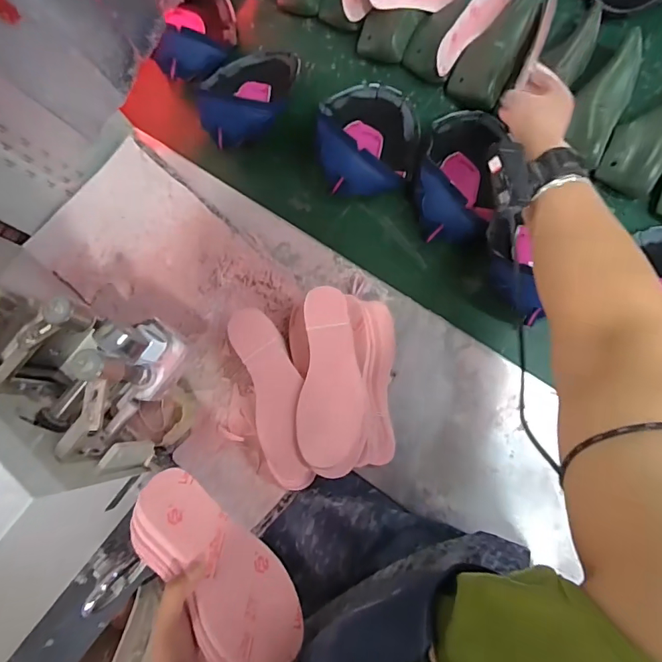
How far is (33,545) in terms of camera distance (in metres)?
0.412

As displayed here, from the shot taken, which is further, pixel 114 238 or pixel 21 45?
pixel 114 238

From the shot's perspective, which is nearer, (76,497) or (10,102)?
(76,497)

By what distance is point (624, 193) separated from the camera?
649 mm

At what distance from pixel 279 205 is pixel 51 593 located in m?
0.589

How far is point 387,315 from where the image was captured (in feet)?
1.927

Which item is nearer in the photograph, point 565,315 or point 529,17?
point 565,315

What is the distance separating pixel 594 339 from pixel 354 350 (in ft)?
0.912

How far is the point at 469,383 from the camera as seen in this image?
611mm

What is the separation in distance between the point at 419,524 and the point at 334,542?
10.8 centimetres

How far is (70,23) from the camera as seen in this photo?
0.571 m

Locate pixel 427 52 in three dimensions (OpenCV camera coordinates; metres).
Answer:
(0.149, -0.429, 0.696)

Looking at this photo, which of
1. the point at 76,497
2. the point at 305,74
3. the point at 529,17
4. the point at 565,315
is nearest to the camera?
the point at 565,315

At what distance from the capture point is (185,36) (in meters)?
0.736

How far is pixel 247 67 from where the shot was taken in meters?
0.750

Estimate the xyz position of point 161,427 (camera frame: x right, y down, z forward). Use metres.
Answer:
(-0.234, 0.133, 0.622)

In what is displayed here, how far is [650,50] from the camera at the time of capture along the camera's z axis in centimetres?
68.4

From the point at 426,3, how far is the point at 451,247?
1.313 ft

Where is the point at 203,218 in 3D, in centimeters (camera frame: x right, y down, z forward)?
(-19.4, -17.1, 68.5)

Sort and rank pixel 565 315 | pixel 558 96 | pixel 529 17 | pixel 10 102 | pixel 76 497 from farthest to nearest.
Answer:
pixel 529 17, pixel 10 102, pixel 558 96, pixel 76 497, pixel 565 315

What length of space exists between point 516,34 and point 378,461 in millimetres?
643

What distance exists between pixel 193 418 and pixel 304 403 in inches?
7.65

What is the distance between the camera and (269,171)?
0.739 meters
